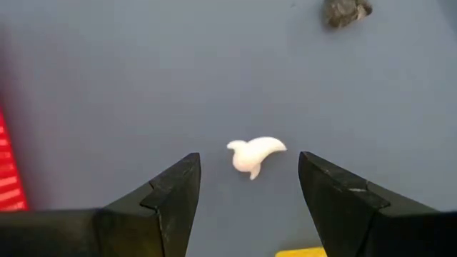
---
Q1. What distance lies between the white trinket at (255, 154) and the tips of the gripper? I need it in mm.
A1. 28 millimeters

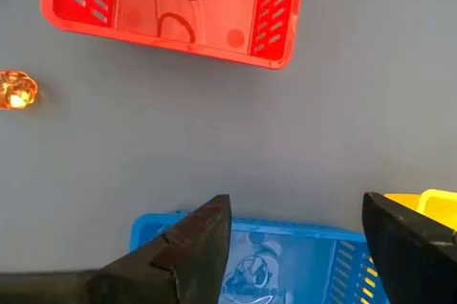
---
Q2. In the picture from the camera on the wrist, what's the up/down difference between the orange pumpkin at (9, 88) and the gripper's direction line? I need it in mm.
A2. 32 millimeters up

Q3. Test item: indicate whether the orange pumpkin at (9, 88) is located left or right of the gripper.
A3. Left

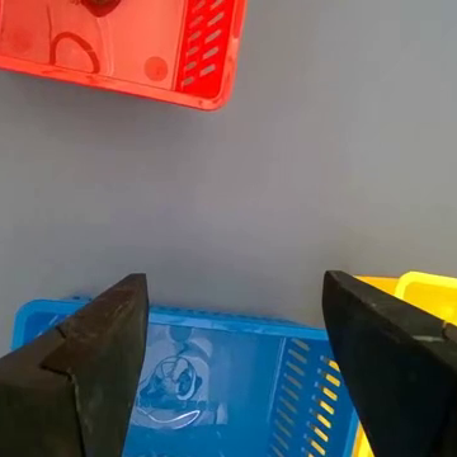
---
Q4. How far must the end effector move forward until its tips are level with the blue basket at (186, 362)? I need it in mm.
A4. 87 millimeters

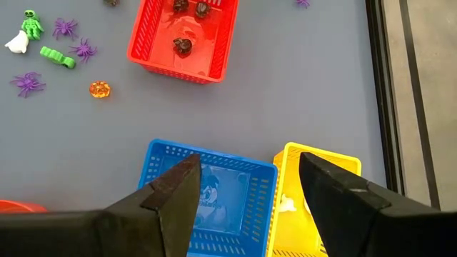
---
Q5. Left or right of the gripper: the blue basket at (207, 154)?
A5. Left

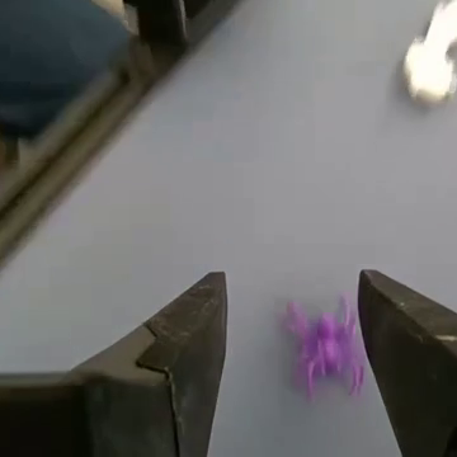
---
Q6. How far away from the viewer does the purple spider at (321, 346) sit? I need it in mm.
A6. 137 millimeters

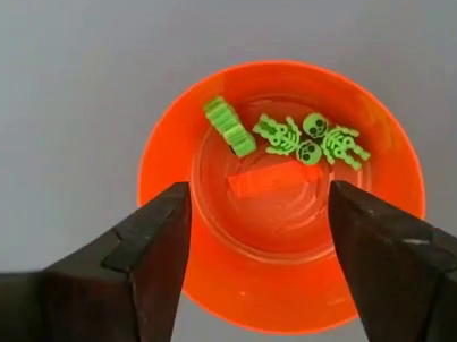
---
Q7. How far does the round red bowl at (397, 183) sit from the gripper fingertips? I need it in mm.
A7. 76 millimeters

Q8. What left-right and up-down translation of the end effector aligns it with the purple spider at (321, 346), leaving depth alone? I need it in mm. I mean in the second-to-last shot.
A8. 13 millimeters to the right, then 29 millimeters down

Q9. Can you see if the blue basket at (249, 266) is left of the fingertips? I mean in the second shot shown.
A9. Yes

